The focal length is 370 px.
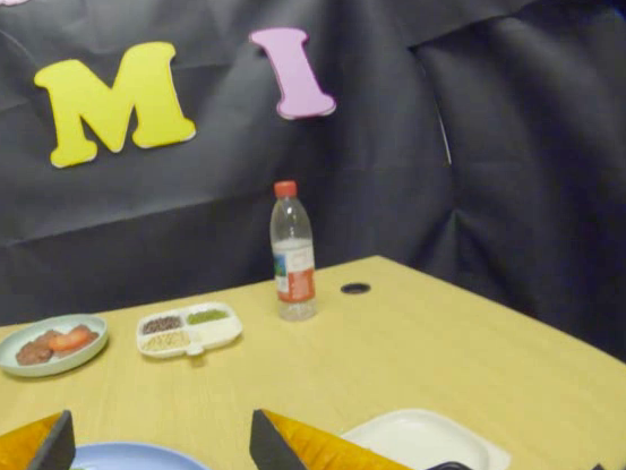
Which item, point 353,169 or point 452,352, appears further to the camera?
point 353,169

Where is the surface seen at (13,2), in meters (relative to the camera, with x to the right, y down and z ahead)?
(-0.707, -0.797, 0.543)

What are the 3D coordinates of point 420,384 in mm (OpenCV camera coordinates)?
(132, 174, 354)

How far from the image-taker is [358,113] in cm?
98.1

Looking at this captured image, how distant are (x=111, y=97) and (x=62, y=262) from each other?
478 millimetres

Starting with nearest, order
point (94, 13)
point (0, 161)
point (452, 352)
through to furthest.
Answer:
1. point (452, 352)
2. point (0, 161)
3. point (94, 13)

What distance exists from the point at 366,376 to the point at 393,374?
0.106 feet

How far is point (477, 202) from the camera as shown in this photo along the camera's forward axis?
38.40 inches

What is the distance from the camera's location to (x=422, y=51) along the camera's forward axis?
0.952 meters

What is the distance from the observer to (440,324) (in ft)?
1.627

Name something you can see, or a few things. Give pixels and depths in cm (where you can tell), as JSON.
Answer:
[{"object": "white divided dish", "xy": [189, 329], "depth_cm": 52.7}, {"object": "white tray", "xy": [434, 436], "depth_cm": 25.7}, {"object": "water bottle", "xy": [293, 251]}, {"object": "wooden table", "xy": [456, 340], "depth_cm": 44.0}, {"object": "green plate", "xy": [52, 344], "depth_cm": 44.6}]

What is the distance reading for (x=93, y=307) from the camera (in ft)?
2.395

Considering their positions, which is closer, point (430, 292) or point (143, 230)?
point (430, 292)

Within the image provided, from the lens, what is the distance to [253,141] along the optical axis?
0.871 metres

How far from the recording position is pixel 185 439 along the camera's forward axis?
0.277 metres

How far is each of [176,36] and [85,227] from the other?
0.618 meters

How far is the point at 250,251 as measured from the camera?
2.935 feet

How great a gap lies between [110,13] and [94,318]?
35.01 inches
